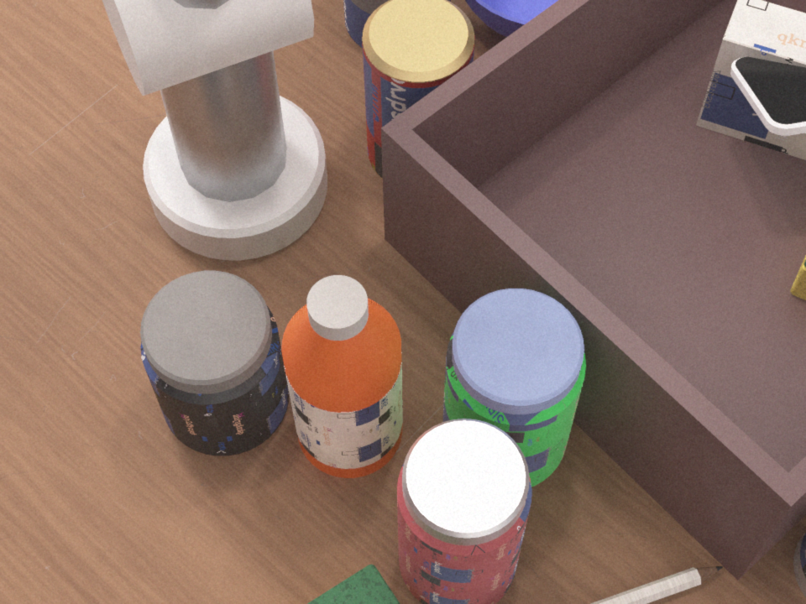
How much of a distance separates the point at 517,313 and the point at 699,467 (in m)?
0.125

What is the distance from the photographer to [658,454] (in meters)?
0.731

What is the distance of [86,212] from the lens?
0.872 m

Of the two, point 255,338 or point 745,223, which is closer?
point 255,338

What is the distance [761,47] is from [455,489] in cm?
35.8

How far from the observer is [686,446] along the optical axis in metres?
0.698

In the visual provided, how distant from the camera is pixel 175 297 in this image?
72.8 cm

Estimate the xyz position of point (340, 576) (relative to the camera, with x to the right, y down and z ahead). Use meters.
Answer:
(-0.035, 0.154, 0.755)

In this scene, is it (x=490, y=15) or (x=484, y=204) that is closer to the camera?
(x=484, y=204)

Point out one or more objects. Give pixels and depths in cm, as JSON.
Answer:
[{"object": "bottle", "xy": [344, 379], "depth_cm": 68.0}]

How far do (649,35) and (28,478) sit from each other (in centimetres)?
49.0

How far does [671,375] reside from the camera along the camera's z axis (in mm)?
681

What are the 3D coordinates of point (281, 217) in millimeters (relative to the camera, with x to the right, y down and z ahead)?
(-75, -52, 829)

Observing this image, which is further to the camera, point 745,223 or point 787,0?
point 787,0

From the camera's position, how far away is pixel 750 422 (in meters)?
0.795

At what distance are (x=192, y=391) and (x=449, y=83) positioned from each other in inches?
9.00

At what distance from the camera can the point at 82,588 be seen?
0.752 m

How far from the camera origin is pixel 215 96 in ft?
2.431
